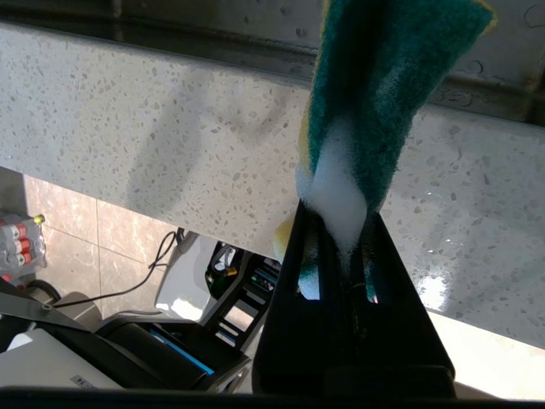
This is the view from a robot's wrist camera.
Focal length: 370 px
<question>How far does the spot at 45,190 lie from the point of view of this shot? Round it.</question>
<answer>Roughly 5 ft.</answer>
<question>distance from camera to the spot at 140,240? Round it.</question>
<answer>The spot at 140,240 sits about 5 ft away.</answer>
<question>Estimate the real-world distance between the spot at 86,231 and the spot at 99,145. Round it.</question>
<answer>~5 ft</answer>
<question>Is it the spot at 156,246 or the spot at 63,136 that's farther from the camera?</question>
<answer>My answer is the spot at 156,246.</answer>
